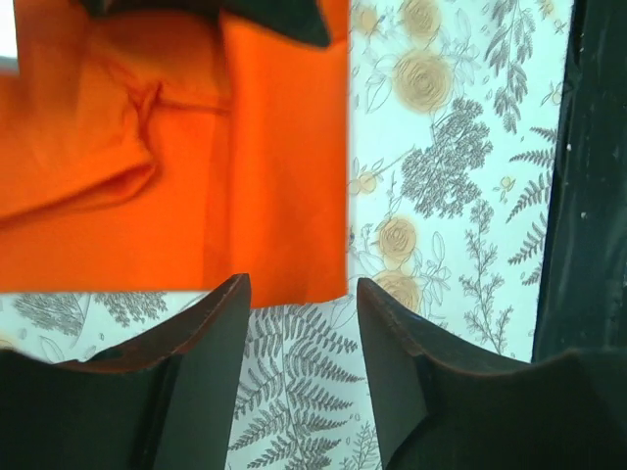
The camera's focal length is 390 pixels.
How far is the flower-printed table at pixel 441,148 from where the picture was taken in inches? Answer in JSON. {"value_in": 10.1}
